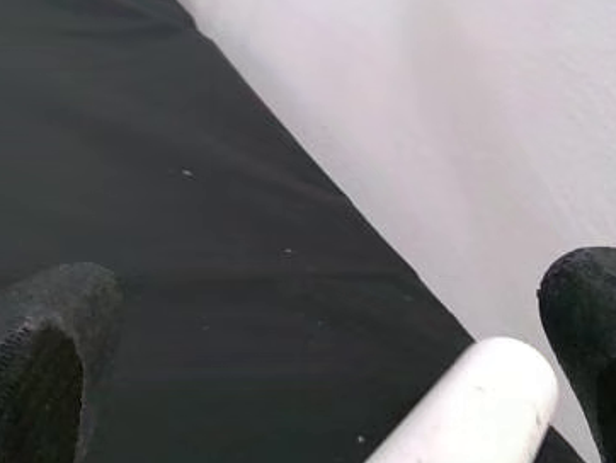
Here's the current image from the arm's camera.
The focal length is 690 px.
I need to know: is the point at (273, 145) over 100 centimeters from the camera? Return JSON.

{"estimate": false}

